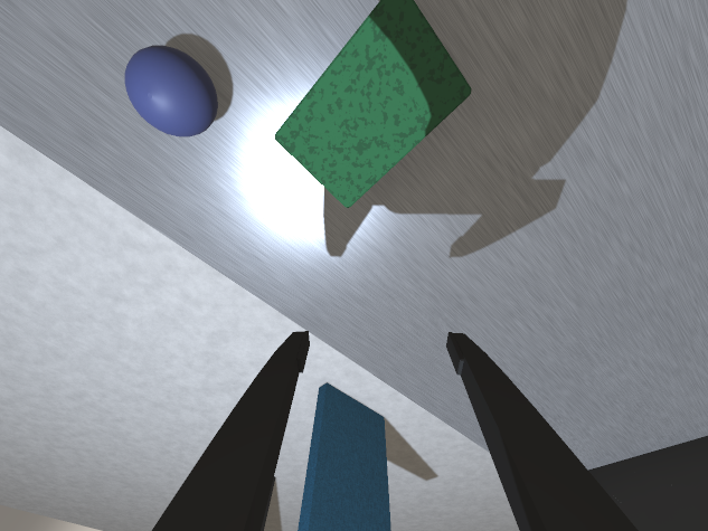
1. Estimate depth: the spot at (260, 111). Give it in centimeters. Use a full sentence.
The spot at (260, 111) lies at roughly 17.8 cm from the camera.
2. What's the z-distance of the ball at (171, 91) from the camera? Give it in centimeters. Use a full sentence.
Measured from the camera, the ball at (171, 91) is 13.8 cm away.
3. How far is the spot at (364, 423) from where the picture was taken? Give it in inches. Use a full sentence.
Measured from the camera, the spot at (364, 423) is 56.6 in away.
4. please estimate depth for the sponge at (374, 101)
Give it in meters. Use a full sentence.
The sponge at (374, 101) appears at a camera distance of 0.144 m.
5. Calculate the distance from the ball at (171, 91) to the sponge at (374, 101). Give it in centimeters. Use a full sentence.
The segment joining the ball at (171, 91) and the sponge at (374, 101) has a length of 10.0 cm.
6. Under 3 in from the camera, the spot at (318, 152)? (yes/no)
no
